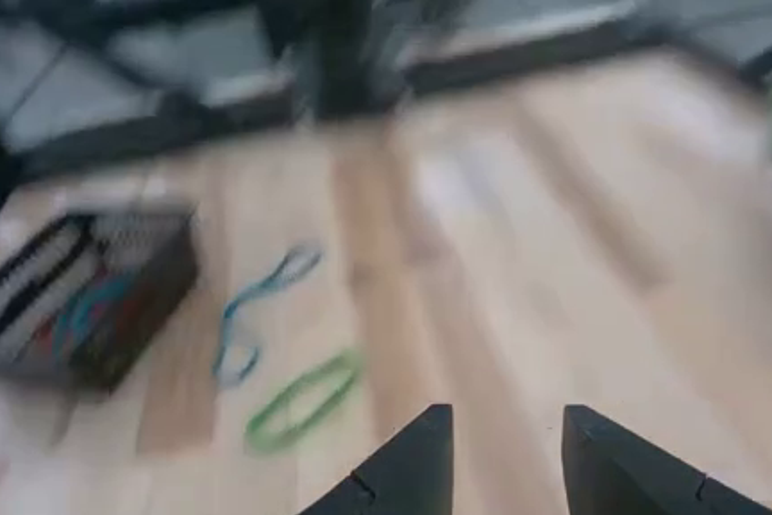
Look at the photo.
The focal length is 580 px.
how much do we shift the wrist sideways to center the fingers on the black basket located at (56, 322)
left by 0.288 metres
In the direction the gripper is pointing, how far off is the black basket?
0.276 metres
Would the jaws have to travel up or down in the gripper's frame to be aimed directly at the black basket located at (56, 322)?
down
